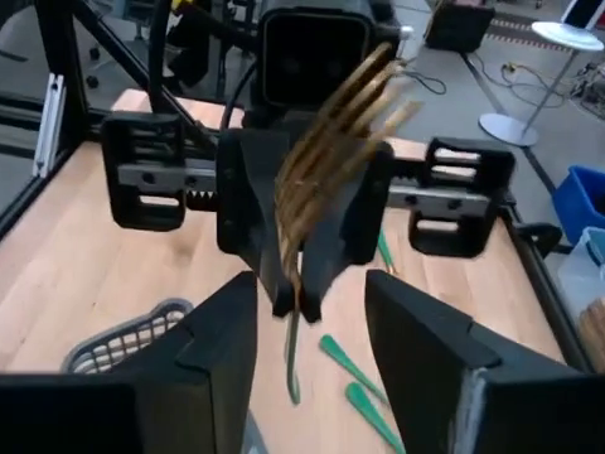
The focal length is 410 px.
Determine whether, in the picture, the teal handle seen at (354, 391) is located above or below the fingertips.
In the picture, the teal handle seen at (354, 391) is below the fingertips.
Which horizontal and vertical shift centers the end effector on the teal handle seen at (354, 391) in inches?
Lining up the fingers on the teal handle seen at (354, 391) means moving them 2.9 inches to the right and 10.2 inches down.
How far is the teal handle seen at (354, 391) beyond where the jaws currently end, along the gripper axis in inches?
In the gripper's forward direction, the gap from the tips to the teal handle seen at (354, 391) measures 9.6 inches.
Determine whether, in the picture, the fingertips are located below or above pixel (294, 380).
The fingertips appear above pixel (294, 380) in the picture.
